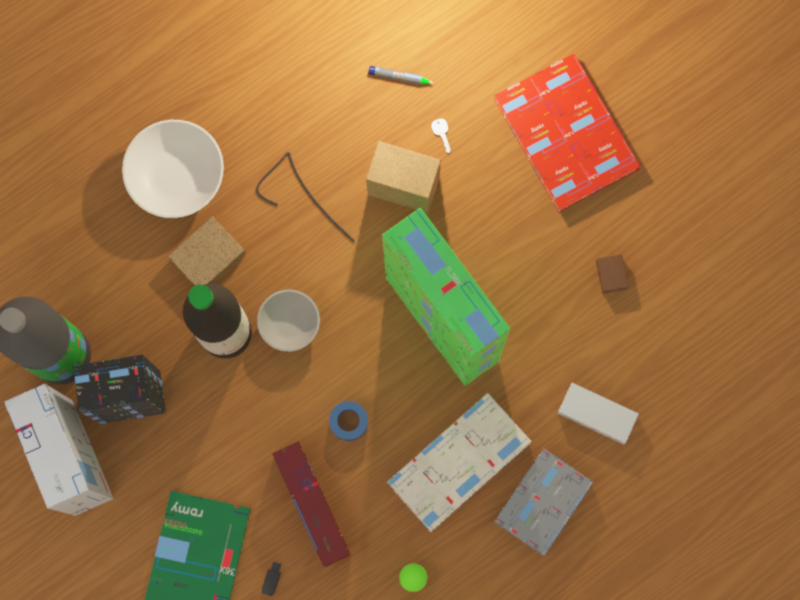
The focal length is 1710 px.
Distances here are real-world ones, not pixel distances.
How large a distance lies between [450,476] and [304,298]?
1.093ft

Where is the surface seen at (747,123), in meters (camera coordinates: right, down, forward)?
(0.516, -0.262, 2.536)

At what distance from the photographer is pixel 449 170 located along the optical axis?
2.528 meters

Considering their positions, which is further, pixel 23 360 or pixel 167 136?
pixel 167 136

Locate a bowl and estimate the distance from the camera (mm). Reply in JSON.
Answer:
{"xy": [288, 320], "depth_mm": 2486}

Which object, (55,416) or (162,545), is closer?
(55,416)

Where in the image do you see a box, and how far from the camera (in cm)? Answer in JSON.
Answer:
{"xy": [459, 462], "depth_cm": 241.2}

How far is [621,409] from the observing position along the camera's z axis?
8.011 ft

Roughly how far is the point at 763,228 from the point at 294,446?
75.6 centimetres

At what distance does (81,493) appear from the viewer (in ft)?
7.424

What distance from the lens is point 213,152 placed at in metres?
2.508

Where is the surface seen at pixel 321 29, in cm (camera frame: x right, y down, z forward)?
(-11.8, -40.6, 256.8)

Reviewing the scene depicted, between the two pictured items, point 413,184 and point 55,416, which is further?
point 413,184

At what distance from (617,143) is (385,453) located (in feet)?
1.862

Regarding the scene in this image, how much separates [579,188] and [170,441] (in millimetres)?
698

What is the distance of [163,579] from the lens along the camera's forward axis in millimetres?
2415

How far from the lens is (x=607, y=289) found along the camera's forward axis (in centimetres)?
247.4

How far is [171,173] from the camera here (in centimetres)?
252.7

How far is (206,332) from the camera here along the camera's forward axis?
7.496ft
